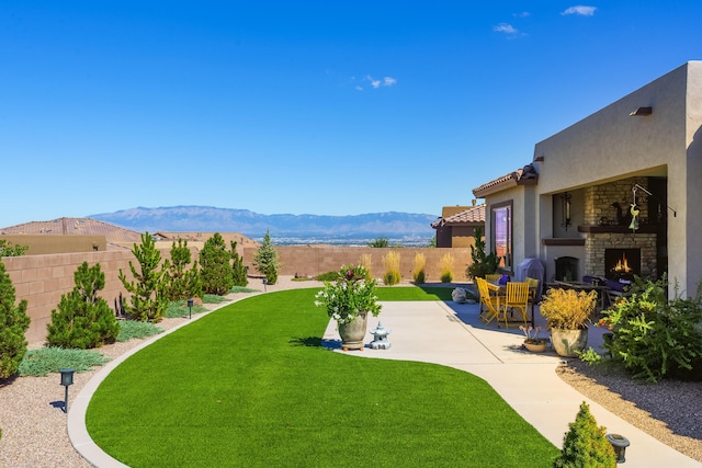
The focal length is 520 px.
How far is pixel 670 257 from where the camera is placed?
891 centimetres

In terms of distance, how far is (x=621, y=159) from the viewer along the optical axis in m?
10.7

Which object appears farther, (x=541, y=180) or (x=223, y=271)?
(x=223, y=271)

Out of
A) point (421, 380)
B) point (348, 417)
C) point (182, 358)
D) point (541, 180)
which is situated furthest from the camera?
point (541, 180)

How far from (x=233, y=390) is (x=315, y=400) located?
1.25 meters

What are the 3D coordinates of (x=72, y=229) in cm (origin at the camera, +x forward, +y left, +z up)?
(3744, 1991, 31)

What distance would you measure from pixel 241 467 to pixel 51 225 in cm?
4058

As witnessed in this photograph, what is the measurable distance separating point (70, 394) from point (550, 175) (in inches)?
504

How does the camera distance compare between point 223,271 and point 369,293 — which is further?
point 223,271

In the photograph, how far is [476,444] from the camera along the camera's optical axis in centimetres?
509

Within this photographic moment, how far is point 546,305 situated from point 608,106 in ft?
17.4

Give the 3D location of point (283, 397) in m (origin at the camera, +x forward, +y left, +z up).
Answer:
(6.73, 0.87, -2.10)

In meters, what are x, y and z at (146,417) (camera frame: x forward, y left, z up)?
(6.05, 2.37, -2.12)

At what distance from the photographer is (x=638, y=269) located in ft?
45.4

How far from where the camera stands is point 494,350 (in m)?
9.48

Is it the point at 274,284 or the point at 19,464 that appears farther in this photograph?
the point at 274,284

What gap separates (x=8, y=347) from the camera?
7.29 metres

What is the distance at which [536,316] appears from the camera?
13.5m

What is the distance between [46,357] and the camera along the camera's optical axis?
853 centimetres

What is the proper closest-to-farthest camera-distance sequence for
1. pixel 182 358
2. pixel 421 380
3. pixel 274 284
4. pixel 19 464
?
pixel 19 464 → pixel 421 380 → pixel 182 358 → pixel 274 284

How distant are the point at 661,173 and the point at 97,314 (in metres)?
11.6

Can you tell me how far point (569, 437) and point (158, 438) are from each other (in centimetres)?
404

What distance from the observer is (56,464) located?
191 inches
